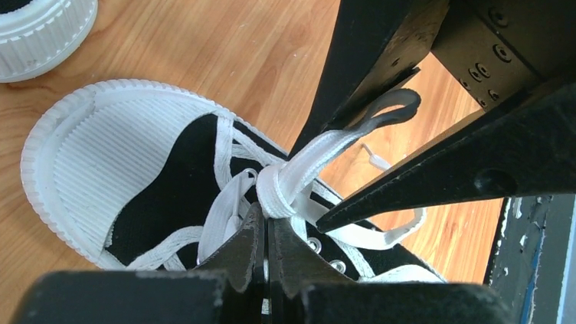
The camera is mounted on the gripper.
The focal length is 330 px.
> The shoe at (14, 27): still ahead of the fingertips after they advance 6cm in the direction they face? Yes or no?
no
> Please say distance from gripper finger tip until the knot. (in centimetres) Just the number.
3.5
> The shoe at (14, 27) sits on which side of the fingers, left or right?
left
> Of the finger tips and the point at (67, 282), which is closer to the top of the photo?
the finger tips
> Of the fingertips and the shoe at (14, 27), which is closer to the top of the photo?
the shoe at (14, 27)
